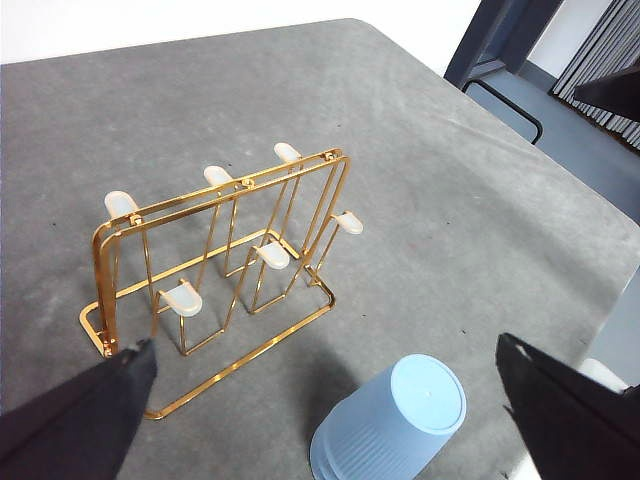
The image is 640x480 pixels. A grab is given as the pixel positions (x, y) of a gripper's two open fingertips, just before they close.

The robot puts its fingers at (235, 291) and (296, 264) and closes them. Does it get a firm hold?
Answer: Yes

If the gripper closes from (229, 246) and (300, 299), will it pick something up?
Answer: No

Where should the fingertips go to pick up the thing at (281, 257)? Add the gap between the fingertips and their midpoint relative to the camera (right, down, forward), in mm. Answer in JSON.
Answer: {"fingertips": [[250, 295], [296, 275]], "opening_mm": 47, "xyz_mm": [-44, 37, 373]}

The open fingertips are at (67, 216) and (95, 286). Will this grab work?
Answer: No

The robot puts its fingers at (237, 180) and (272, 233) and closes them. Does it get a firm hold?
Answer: Yes

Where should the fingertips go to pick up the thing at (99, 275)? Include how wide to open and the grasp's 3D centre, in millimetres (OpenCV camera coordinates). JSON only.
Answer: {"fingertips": [[227, 191], [255, 225]], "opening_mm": 41, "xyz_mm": [-70, -26, 369]}

